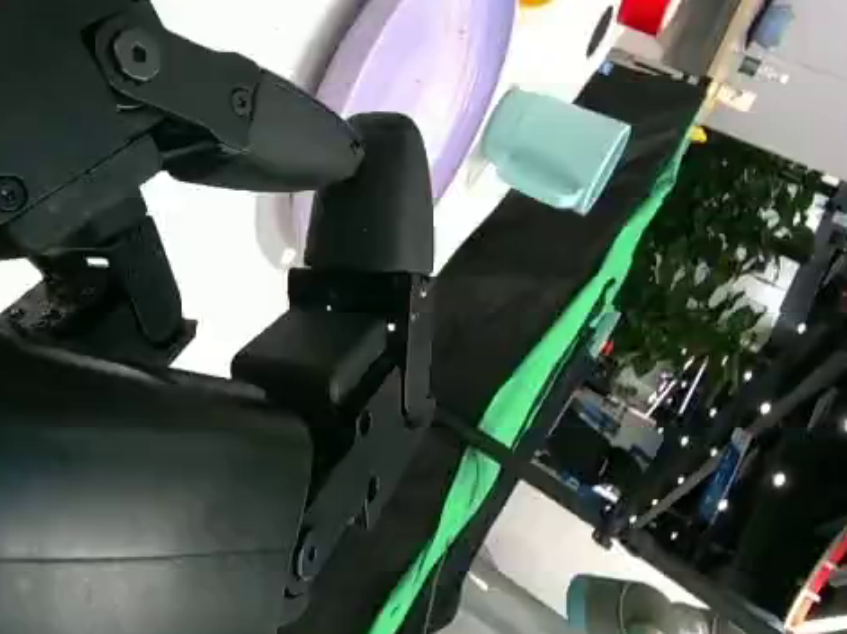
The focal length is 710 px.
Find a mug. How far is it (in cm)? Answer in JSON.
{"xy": [554, 148], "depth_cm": 53.3}
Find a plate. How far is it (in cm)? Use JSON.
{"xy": [425, 40], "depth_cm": 37.6}
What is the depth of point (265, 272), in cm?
35.8
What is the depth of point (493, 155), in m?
0.559
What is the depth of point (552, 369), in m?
1.043
